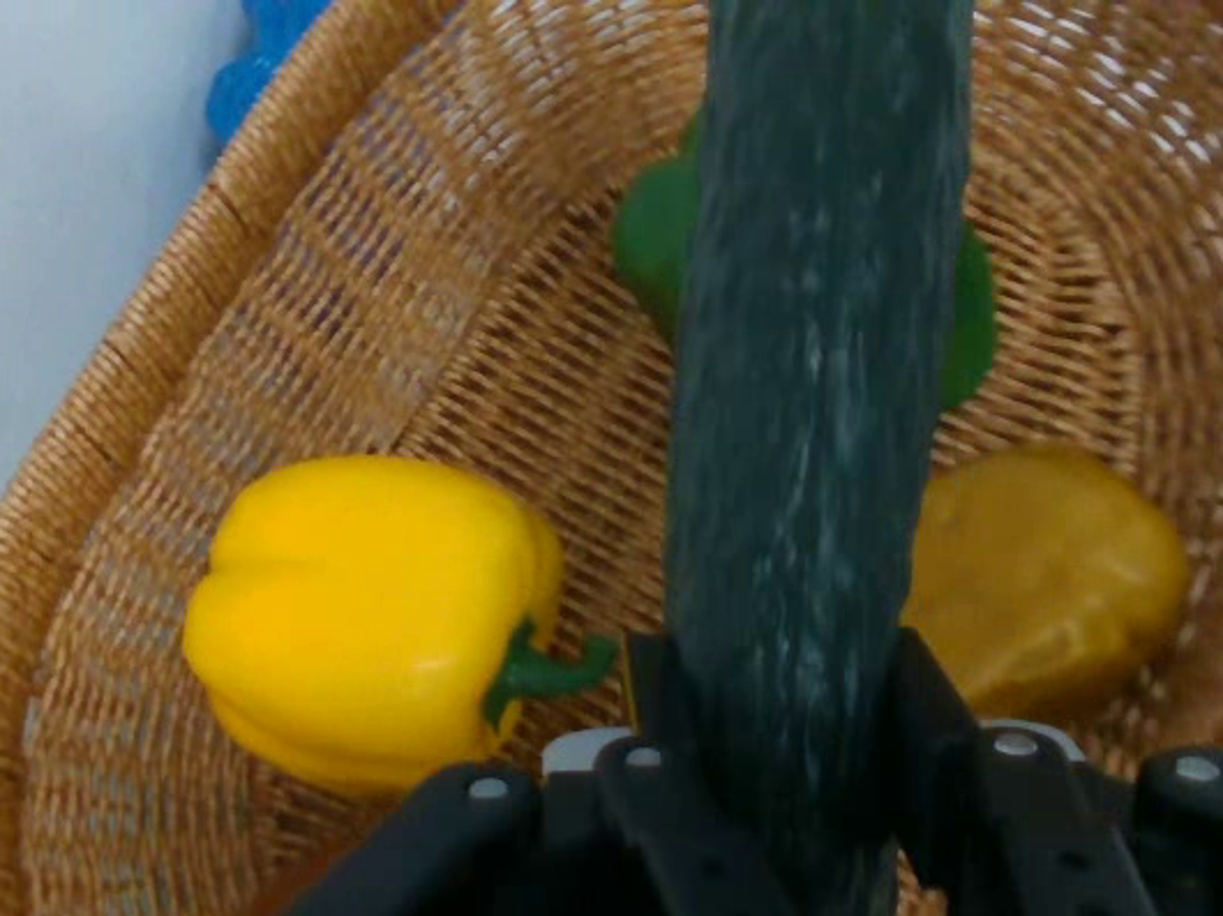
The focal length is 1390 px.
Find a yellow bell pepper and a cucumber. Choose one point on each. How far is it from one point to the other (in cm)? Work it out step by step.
Yellow bell pepper: pixel (377, 617), depth ≈ 30.3 cm
Cucumber: pixel (815, 418), depth ≈ 16.3 cm
Gap in the image plane ≈ 7.5 cm
Depth gap = 30.3 - 16.3 = 14.0 cm
Total distance = √(gap in the image plane² + depth gap²) = √(7.5² + 14.0²) = 15.9 cm
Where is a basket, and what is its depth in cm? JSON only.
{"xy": [114, 531], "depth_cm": 34.3}
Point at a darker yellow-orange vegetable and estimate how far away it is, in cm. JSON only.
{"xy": [1046, 580], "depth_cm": 28.2}
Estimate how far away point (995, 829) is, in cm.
12.9
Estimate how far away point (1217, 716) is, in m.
0.267
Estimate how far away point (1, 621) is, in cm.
32.5
